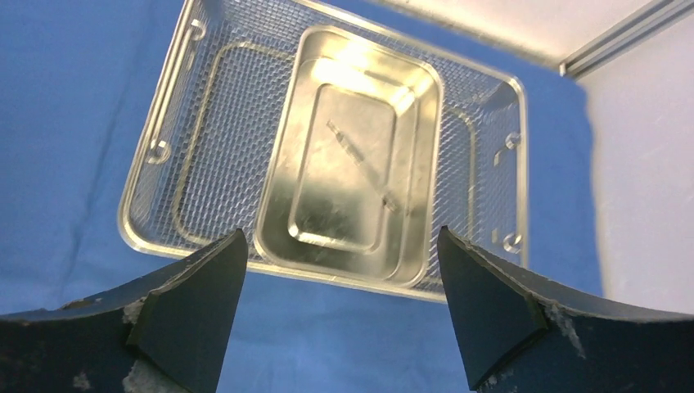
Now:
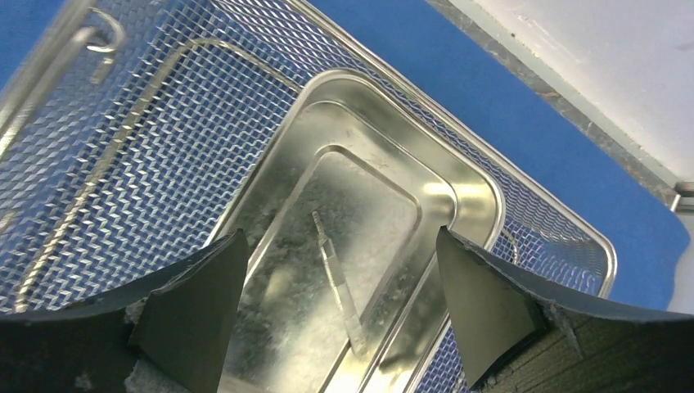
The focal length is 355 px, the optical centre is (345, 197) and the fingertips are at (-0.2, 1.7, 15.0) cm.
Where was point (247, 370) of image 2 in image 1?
[325, 229]
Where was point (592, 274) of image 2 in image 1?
[513, 104]
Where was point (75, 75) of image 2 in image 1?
[185, 59]
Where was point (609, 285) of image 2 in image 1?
[522, 103]
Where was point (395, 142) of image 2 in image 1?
[362, 68]
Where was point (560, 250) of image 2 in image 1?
[492, 106]
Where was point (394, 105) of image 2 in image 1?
[351, 38]
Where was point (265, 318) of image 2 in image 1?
[323, 193]
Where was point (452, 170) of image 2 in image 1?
[403, 72]
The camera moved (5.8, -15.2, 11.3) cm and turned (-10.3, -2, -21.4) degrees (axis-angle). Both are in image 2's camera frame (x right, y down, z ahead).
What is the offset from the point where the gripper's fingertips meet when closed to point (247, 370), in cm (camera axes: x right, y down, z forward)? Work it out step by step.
Match in image 1: (325, 229)
Lens distortion: small
Without the rotation = (325, 229) rotated by (10.3, 2, 21.4) degrees = (339, 159)
Disparity in y = 159 - 370 = -211 px
Pixels from centre = 159 - 197 = -38 px
Depth = (focal length · move down - pixels from centre · move ahead) / disparity = (355 · (-15.2) - (-38) · 11.3) / (-211) = (-5396 - (-429.4)) / (-211) = -4966.6 / (-211) = 23.5 cm
Right of the camera = (x - centre x) · depth / focal length = (247 - 345) · 23.5 / 355 = -6.5 cm
Down from the camera = (y - centre y) · depth / focal length = (370 - 197) · 23.5 / 355 = 11.5 cm
From the fingertips = (right, down, depth) - fingertips = (-6.5, 11.5, 23.5) - (-0.2, 1.7, 15.0) = (-6.3, 9.8, 8.5) cm
Would the fingertips close on that exact spot? no
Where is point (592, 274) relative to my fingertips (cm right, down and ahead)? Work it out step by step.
Match in image 1: (513, 104)
Lens distortion: small
Without the rotation = (513, 104) rotated by (10.3, 2, 21.4) degrees = (573, 108)
Disparity in y = 108 - 274 = -166 px
Pixels from centre = 108 - 197 = -89 px
Depth = (focal length · move down - pixels from centre · move ahead) / disparity = (355 · (-15.2) - (-89) · 11.3) / (-166) = (-5396 - (-1005.7)) / (-166) = -4390.3 / (-166) = 26.4 cm
Right of the camera ≈ 18.6 cm
Down from the camera ≈ 5.8 cm
From the fingertips = (right, down, depth) - fingertips = (18.6, 5.8, 26.4) - (-0.2, 1.7, 15.0) = (18.8, 4.1, 11.4) cm
Would the fingertips close on that exact spot? no
